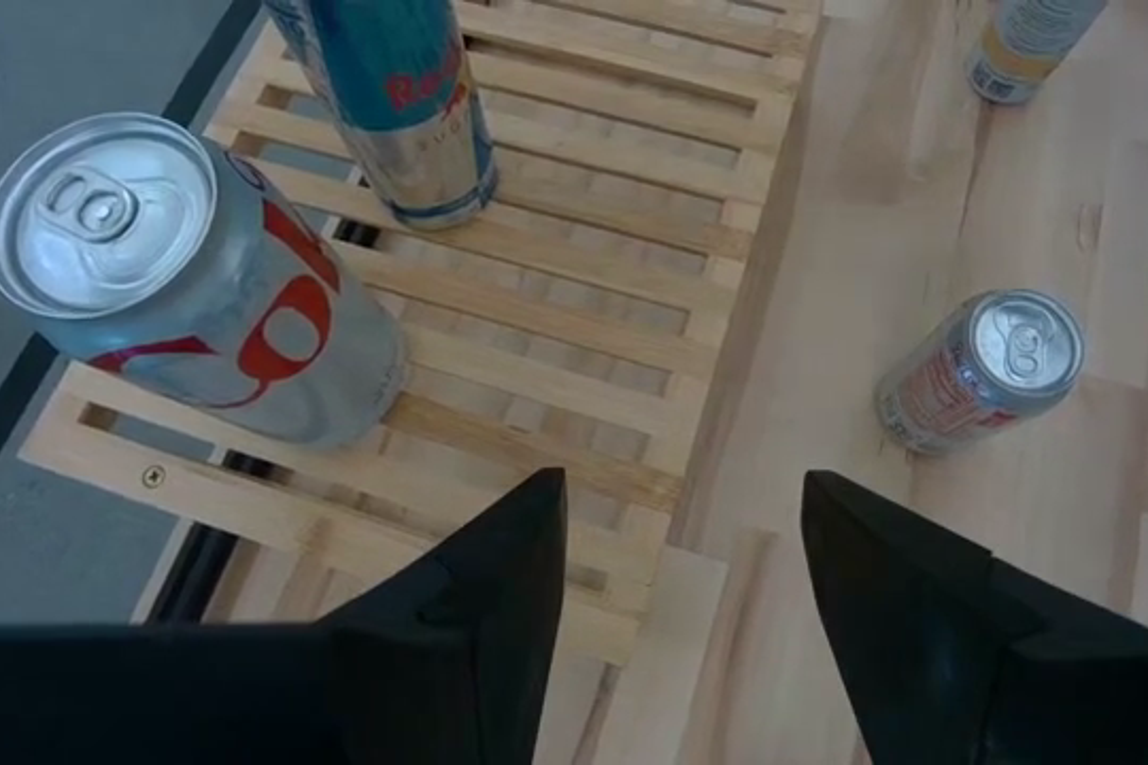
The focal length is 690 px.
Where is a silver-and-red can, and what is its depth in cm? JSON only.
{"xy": [188, 277], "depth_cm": 15.6}
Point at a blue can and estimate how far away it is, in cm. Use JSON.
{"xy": [411, 105], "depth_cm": 21.9}
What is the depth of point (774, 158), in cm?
30.1
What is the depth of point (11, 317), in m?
1.357
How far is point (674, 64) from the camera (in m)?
0.315
